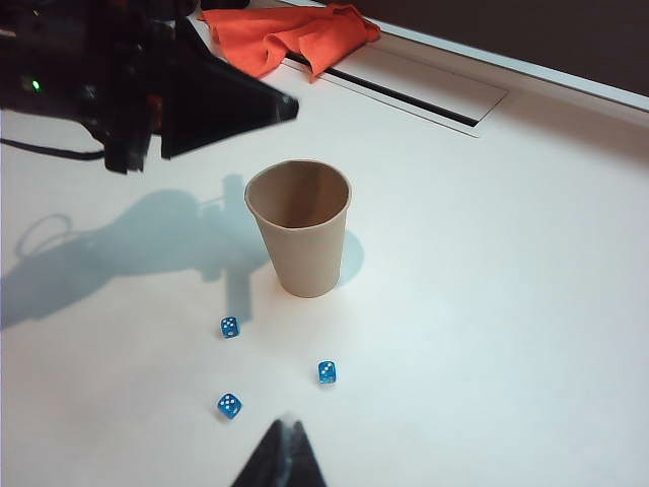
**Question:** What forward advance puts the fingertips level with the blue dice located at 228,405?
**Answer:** 14 centimeters forward.

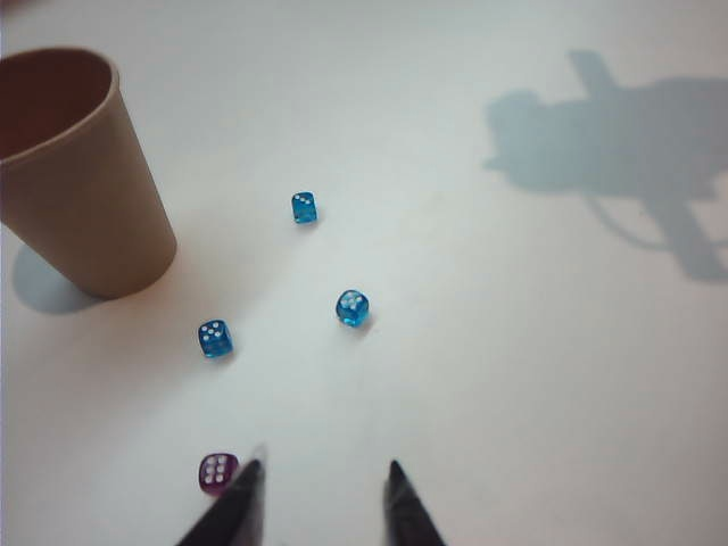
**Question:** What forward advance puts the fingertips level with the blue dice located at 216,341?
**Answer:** 12 centimeters forward.

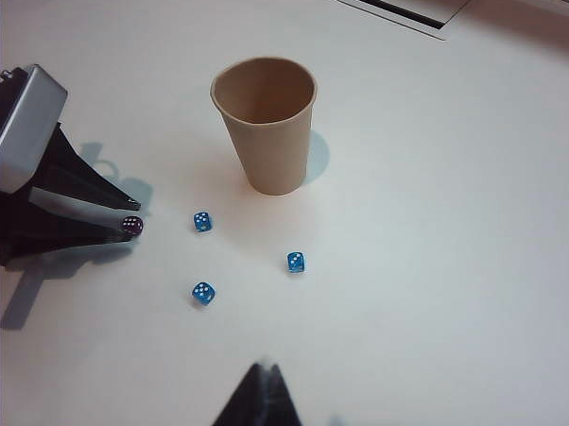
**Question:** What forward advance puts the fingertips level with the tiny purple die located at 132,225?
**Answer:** 22 centimeters forward.

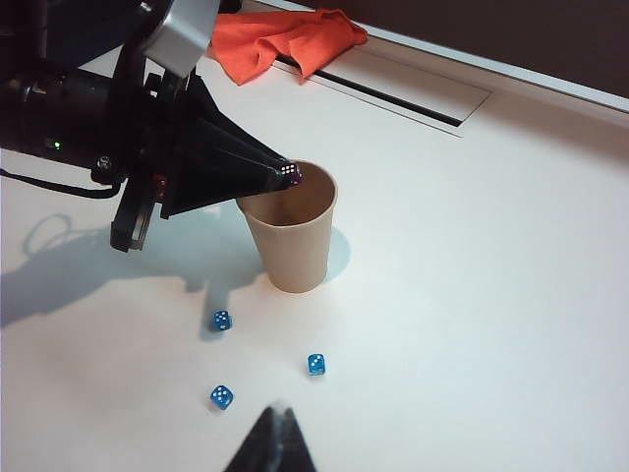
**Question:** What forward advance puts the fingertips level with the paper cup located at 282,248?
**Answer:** 21 centimeters forward.

